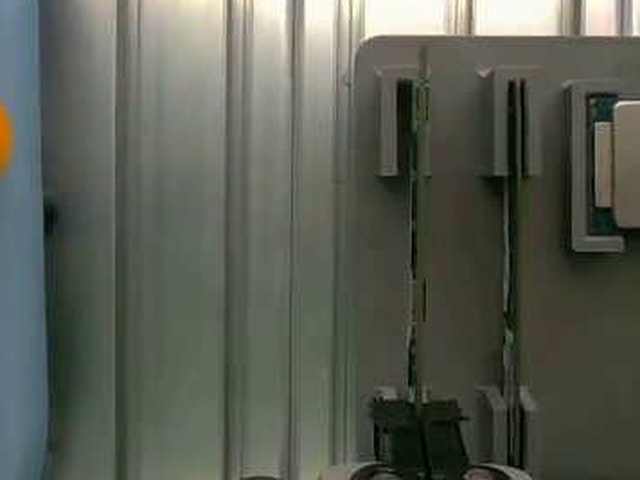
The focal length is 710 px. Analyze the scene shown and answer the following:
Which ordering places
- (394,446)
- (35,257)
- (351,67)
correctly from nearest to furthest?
(394,446), (35,257), (351,67)

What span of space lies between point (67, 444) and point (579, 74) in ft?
0.748

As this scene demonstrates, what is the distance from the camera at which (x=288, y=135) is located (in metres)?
0.257

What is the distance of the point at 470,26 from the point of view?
0.820ft

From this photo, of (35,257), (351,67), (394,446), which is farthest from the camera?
(351,67)

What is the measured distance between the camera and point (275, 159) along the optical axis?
10.18 inches

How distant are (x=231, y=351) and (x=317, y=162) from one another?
0.076 m

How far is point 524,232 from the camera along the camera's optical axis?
24.3cm

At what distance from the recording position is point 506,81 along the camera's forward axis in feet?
0.719

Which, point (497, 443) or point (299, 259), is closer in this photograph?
point (497, 443)

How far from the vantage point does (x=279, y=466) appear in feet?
0.875

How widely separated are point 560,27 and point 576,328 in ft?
0.356

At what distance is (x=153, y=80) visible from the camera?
10.21 inches

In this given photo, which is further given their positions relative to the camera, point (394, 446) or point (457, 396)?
point (457, 396)

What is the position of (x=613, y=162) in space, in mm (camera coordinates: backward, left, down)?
(-227, -98, -26)

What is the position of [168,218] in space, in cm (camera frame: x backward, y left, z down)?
(-26.3, 5.4, -0.8)

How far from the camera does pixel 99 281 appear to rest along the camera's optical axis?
26.6 cm

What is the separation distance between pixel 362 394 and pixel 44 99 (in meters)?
0.156

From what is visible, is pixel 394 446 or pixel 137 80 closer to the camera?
pixel 394 446

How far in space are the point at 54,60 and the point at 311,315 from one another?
13.0 cm

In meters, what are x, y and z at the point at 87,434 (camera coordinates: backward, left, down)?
(-0.270, 0.084, 0.070)

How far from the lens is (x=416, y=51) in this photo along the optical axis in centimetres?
24.4

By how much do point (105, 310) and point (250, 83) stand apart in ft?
0.321
